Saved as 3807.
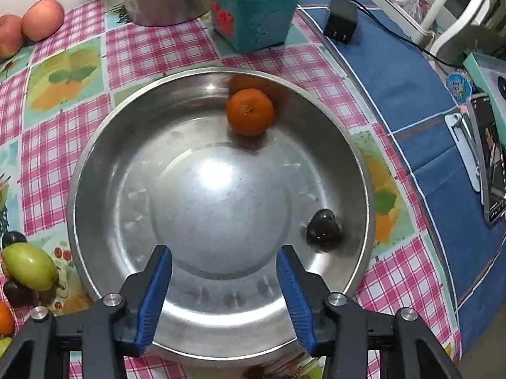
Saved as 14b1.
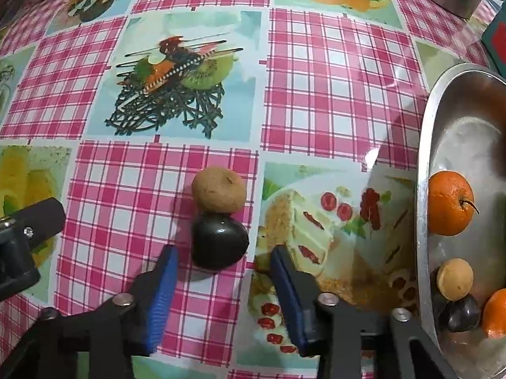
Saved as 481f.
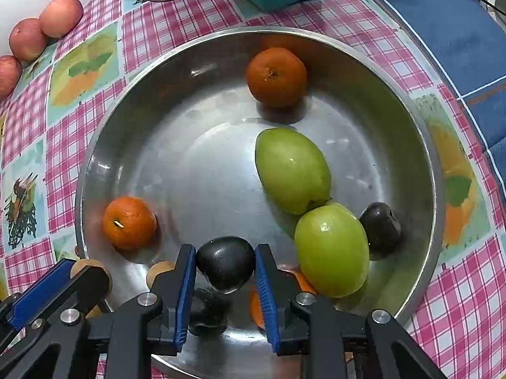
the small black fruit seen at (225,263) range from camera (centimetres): 11.3
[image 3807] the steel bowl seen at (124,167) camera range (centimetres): 20.8
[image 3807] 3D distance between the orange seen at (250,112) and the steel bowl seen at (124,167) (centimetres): 11.5
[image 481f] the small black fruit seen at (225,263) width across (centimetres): 2.6
